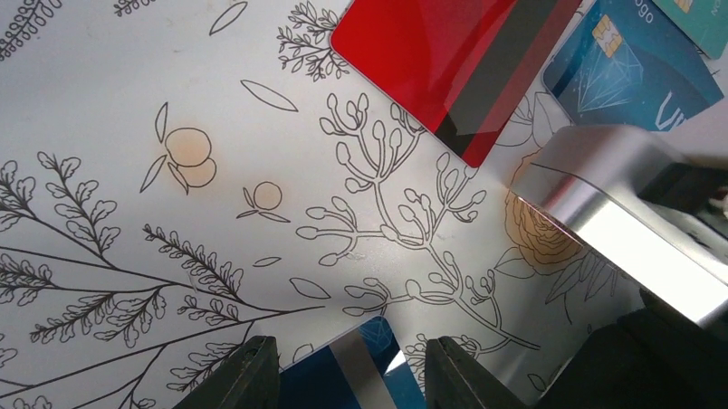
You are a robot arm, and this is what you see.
To guard the red card seen at (452, 53) against a sideways collision with the blue card seen at (627, 76), on which side of the red card seen at (452, 53) should a bumper go, right or left?
Answer: right
To separate the blue card seen at (627, 76) from the gripper, is it good advice to move the blue card seen at (627, 76) toward the camera image's left?
Answer: no
